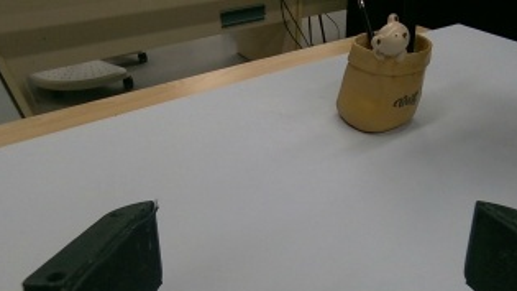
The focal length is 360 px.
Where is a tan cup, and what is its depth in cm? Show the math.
Position in the image: (378, 99)
Opposite edges: (344, 71), (421, 90)
Apparent size = √((421 - 344)² + (90 - 71)²) = 79 px
Actual size ≈ 7.5 cm
Depth = focal length × actual size / apparent size = 360 × 7.5 / 79 = 34.2 cm
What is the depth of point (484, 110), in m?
0.394
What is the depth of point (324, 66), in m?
0.489
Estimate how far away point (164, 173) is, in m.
0.310
